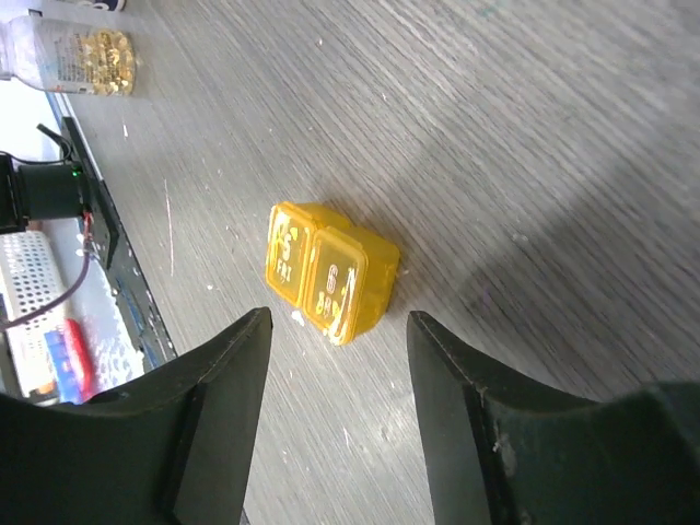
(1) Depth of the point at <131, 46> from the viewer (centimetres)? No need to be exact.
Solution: 34 centimeters
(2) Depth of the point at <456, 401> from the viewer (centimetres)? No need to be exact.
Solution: 8 centimeters
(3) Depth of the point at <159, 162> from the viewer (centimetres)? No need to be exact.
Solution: 34 centimeters
